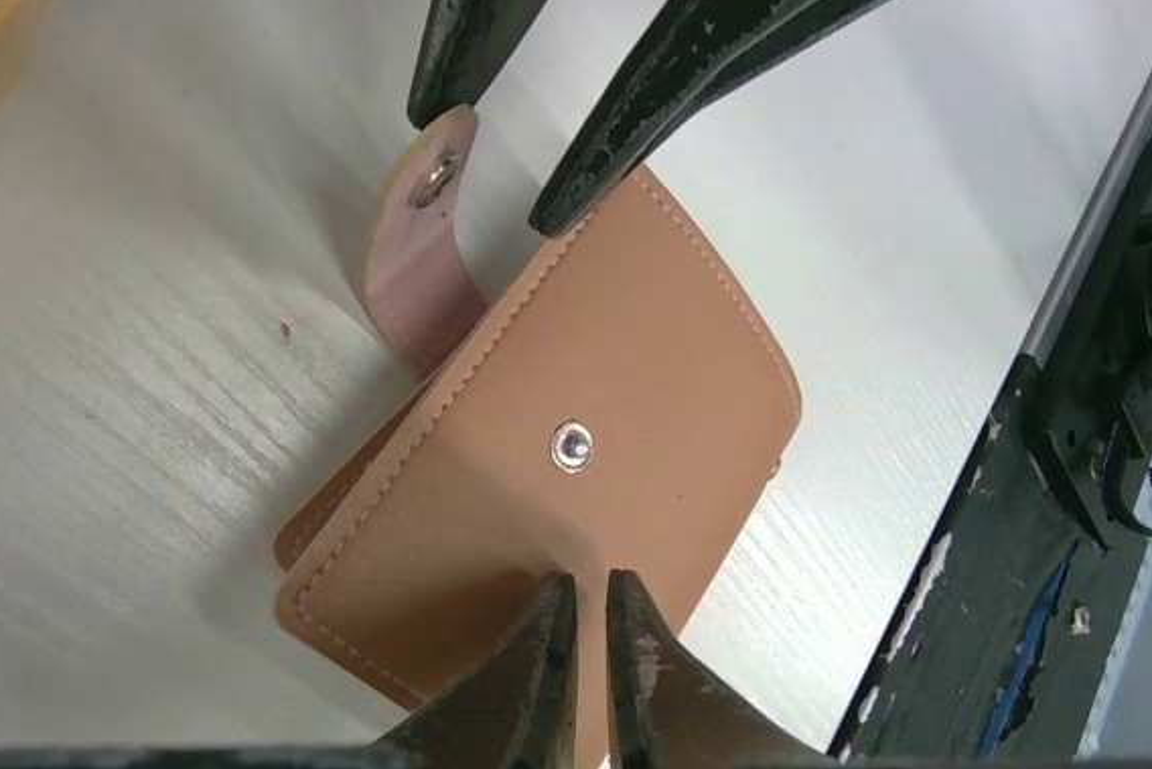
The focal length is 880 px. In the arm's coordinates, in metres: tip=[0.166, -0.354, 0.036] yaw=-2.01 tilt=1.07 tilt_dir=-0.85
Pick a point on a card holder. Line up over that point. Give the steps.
Card holder: pixel (621, 352)
Where the gripper would land: (502, 582)
Error right in the image ≈ 0.011 m
Error up in the image ≈ 0.043 m
Image right, in the arm's axes = (cos(yaw), sin(yaw)) = (cos(-2.01), sin(-2.01)) = (-0.425, -0.905)
Image up, in the arm's axes = (-sin(yaw), cos(yaw)) = (0.905, -0.425)
Move = error right · image right + error up · image up = 0.011 · (-0.425, -0.905) + 0.043 · (0.905, -0.425) = (0.034, -0.028) m
New position = tip + move = (0.166, -0.354) + (0.034, -0.028) = (0.200, -0.382) m
Length of the move = √(0.034² + (-0.028)²) = 0.044 m
Lined up to begin with (within 0.02 m)? 0.044 ≥ 0.02, so no
